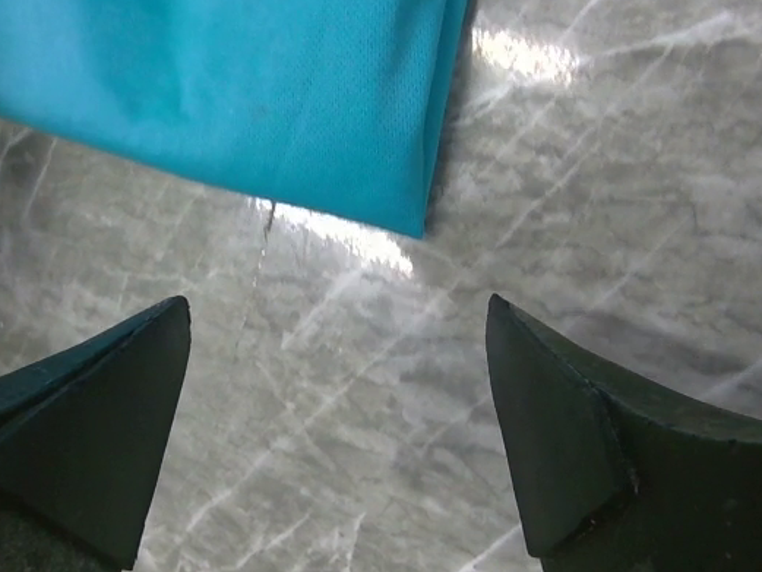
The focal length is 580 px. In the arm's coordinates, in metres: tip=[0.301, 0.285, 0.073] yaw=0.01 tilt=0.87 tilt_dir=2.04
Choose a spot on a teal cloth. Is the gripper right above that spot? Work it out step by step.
Teal cloth: at (247, 43)
Where the gripper would land: (420, 276)
Offset right in the image ≈ -0.051 m
Offset up in the image ≈ 0.079 m
Image right, in the arm's axes = (cos(yaw), sin(yaw)) = (cos(0.01), sin(0.01)) = (1.000, 0.010)
Image up, in the arm's axes = (-sin(yaw), cos(yaw)) = (-0.010, 1.000)
Move = offset right · image right + offset up · image up = -0.051 · (1.000, 0.010) + 0.079 · (-0.010, 1.000) = (-0.052, 0.078) m
New position = tip + move = (0.301, 0.285) + (-0.052, 0.078) = (0.249, 0.363) m
Length of the move = √((-0.052)² + 0.078²) = 0.094 m
Lined up (within 0.02 m)? 0.094 ≥ 0.02, so no
